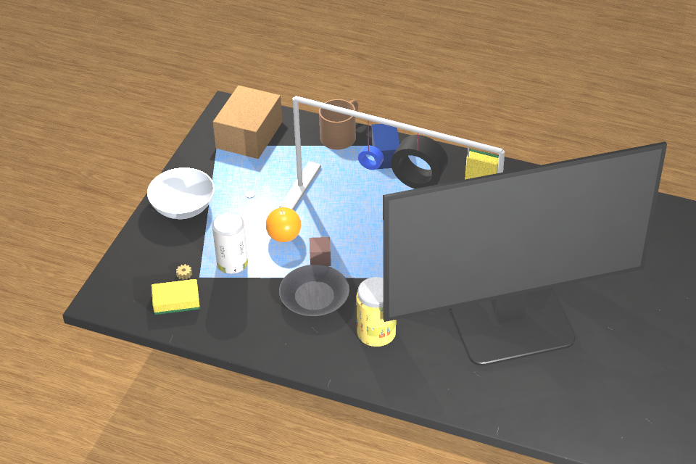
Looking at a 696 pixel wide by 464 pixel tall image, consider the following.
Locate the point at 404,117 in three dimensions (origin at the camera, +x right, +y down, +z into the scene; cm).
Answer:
(17.4, -34.9, 427.4)

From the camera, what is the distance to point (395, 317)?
270.1 centimetres

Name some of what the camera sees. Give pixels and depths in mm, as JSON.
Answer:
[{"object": "mug", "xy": [338, 125], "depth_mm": 3156}, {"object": "can", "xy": [230, 243], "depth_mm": 2865}]

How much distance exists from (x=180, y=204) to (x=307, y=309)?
430mm

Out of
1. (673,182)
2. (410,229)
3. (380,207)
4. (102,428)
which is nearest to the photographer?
(410,229)

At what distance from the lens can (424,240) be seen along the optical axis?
2.571m

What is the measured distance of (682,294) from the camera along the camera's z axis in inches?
112.97

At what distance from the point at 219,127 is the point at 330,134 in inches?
9.92

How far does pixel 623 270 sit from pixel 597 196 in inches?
9.35

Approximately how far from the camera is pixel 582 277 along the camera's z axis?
275.9 cm

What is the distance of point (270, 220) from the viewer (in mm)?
2960

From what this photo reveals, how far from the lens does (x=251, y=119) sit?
3160 millimetres

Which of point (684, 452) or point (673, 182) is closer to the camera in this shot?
point (684, 452)

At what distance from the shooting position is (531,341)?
2.776 m

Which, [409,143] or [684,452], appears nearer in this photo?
[684,452]

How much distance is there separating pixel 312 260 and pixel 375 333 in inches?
10.31

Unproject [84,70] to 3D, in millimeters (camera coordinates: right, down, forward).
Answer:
(-843, -516, 4469)

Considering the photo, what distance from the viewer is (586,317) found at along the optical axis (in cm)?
283.1
